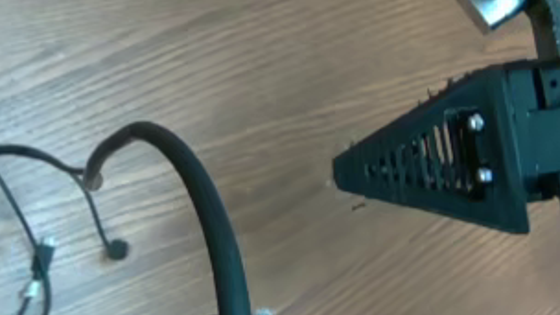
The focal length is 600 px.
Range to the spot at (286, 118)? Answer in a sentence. The spot at (286, 118) sits 59.8 centimeters from the camera.
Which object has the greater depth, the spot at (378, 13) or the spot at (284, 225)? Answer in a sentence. Comparing the spot at (378, 13) with the spot at (284, 225), the object at greater depth is the spot at (378, 13).
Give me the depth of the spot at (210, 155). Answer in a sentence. The distance between the lens and the spot at (210, 155) is 55.0 centimeters.
